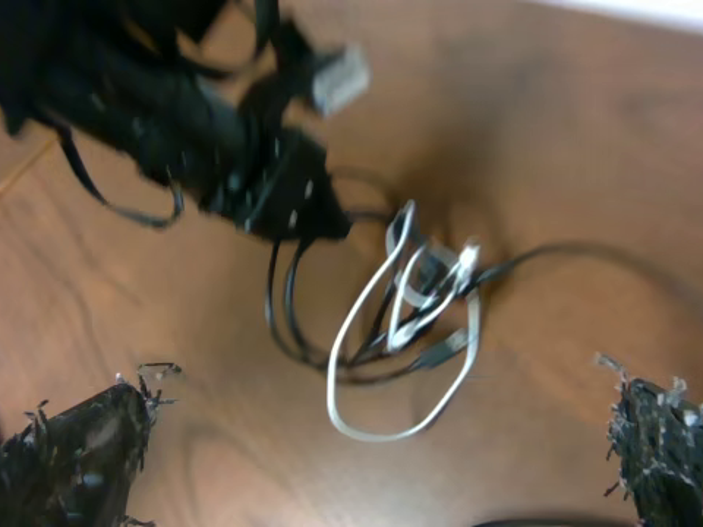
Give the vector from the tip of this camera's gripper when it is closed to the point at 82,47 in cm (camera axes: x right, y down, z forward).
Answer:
(-11.5, -12.5, 10.6)

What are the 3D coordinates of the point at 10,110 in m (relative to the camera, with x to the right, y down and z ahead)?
(-0.133, -0.060, 0.189)

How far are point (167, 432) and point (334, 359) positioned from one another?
0.574ft

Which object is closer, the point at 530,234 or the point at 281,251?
the point at 530,234

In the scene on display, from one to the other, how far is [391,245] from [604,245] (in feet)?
0.55

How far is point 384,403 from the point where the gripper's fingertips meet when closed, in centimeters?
28.4

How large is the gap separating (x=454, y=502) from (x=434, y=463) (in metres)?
0.03

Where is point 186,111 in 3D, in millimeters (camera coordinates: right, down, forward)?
(-82, -76, 239)

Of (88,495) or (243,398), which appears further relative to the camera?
(243,398)

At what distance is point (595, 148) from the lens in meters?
0.39

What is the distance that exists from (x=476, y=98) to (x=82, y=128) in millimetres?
365

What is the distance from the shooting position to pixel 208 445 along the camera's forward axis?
1.367 feet

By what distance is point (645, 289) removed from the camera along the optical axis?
1.071 feet

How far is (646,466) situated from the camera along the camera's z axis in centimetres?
8.6

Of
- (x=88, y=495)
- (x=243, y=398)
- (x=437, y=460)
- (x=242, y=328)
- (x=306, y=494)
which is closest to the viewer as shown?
(x=88, y=495)

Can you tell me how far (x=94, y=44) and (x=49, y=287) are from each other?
508 mm

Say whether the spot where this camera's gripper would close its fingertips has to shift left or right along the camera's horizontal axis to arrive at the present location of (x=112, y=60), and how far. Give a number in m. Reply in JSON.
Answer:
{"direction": "left", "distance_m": 0.108}

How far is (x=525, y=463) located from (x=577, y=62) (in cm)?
36.1

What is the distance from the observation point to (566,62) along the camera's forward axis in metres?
0.44

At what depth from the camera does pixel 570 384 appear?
0.32 metres

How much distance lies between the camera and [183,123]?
0.783ft

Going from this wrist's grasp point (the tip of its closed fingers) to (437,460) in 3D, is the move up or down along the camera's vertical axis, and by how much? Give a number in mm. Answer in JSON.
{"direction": "down", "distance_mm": 105}

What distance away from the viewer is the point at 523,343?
1.131 ft

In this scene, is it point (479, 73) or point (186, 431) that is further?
point (479, 73)

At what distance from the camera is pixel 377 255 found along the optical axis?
432mm

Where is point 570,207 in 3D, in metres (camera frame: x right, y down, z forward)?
(0.178, -0.046, 0.377)

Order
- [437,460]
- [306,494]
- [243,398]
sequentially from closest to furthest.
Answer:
[437,460] < [306,494] < [243,398]
